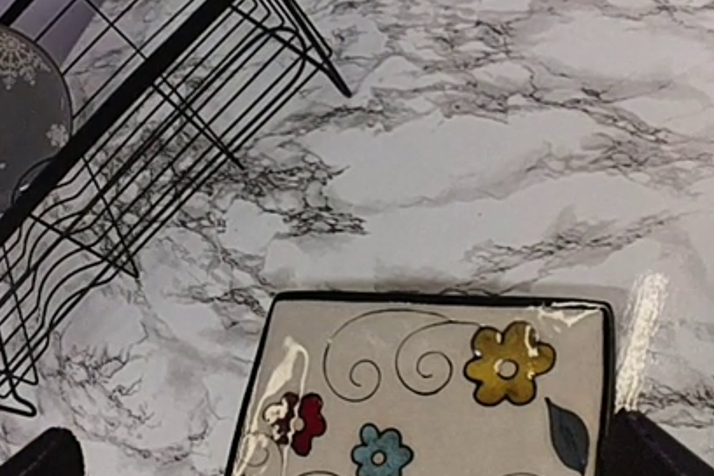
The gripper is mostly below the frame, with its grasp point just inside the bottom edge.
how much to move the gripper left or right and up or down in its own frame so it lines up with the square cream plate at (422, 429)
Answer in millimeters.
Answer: 49 millimeters right, then 175 millimeters down
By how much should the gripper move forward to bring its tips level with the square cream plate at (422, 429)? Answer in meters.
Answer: Approx. 0.147 meters
